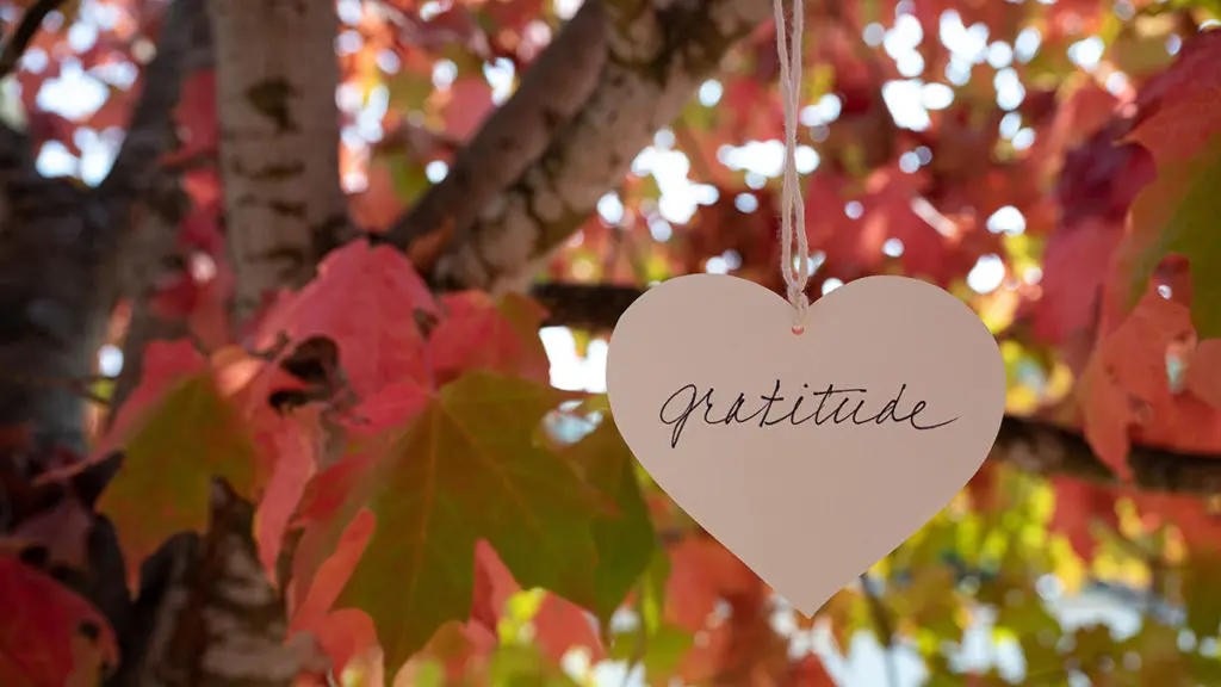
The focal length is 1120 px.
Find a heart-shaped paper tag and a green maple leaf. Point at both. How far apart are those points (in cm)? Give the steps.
Heart-shaped paper tag: pixel (805, 418), depth ≈ 25.2 cm
Green maple leaf: pixel (466, 506), depth ≈ 29.0 cm
Gap in the image plane ≈ 8.5 cm
Depth gap = 29.0 - 25.2 = 3.8 cm
Straight-line distance = sqrt(gap in the image plane^2 + depth gap^2) = sqrt(8.5^2 + 3.8^2) = 9.3 cm
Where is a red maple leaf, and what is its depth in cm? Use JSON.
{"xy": [360, 315], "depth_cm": 31.4}
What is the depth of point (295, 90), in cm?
40.6
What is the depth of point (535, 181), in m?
0.406
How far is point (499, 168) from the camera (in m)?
0.407
